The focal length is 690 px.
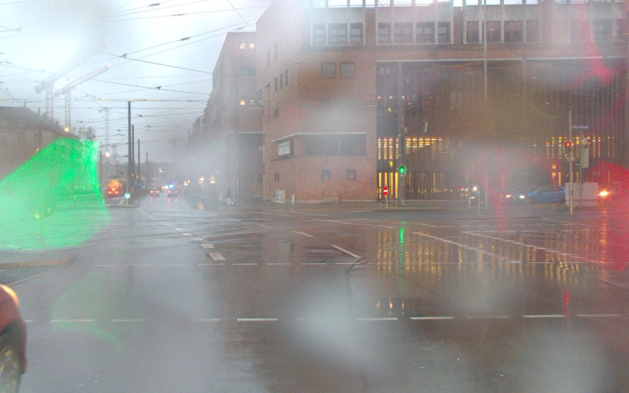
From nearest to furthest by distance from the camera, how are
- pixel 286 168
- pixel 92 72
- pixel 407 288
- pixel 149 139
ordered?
pixel 407 288
pixel 92 72
pixel 149 139
pixel 286 168

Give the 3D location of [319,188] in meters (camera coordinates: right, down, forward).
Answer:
(0.48, -0.76, 66.75)

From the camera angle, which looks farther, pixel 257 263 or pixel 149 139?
pixel 149 139

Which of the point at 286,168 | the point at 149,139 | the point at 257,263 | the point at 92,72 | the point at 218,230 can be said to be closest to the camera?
the point at 92,72

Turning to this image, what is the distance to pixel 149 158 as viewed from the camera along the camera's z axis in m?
57.0

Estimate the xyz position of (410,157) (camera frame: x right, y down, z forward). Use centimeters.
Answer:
(902, -352, 6515)

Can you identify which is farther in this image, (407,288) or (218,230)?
(218,230)

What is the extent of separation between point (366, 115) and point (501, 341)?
30267 mm

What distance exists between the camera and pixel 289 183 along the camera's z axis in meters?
70.0

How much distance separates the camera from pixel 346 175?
219 feet

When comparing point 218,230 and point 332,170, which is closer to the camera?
point 332,170

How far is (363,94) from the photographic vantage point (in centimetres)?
6653

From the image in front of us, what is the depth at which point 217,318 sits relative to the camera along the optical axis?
317 inches

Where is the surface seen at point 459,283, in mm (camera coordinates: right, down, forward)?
(8891, 5050, 42494)

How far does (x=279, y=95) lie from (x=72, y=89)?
209ft

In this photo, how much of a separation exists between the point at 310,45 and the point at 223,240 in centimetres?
2446

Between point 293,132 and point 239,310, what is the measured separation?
2370 inches

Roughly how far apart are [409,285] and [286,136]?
61.1 m

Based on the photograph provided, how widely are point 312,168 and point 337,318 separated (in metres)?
58.7

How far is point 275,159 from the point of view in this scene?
3021 inches

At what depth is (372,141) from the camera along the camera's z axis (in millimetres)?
66474

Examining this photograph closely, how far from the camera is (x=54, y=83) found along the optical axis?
10.8 meters

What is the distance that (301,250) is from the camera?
6848 cm
